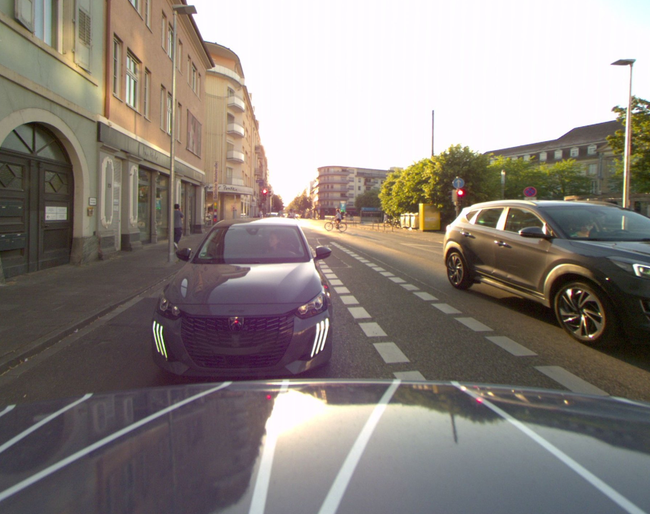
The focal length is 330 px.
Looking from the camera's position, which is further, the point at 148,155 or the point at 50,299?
the point at 148,155

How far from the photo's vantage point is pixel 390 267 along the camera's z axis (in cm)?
983

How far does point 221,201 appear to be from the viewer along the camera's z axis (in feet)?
119

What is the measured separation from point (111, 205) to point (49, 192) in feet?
5.22

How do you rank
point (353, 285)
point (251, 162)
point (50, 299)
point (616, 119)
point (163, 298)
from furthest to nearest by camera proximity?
point (251, 162)
point (616, 119)
point (353, 285)
point (50, 299)
point (163, 298)

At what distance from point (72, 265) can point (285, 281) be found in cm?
720

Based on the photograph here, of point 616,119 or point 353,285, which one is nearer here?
point 353,285

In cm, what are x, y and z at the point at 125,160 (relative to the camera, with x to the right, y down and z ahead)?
(-643, -307, 966)

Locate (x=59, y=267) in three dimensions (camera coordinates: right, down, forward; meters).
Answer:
(-6.46, 0.29, 7.39)

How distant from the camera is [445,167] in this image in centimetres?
2724

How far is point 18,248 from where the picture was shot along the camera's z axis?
597 cm

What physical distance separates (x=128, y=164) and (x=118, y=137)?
1.15 metres

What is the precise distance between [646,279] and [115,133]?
37.2 ft

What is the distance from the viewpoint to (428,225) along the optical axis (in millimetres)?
29684

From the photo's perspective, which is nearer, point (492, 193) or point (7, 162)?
point (7, 162)

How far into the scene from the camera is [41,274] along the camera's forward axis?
680 cm

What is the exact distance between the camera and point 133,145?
9.97 metres

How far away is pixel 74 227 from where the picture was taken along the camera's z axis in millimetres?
7683

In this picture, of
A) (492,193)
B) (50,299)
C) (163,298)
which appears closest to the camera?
(163,298)

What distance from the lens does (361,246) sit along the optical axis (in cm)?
1557

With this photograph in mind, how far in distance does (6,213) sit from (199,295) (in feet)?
18.9

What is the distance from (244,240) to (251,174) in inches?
1967

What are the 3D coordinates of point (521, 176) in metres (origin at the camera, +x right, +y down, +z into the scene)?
(41.20, -17.39, 73.33)
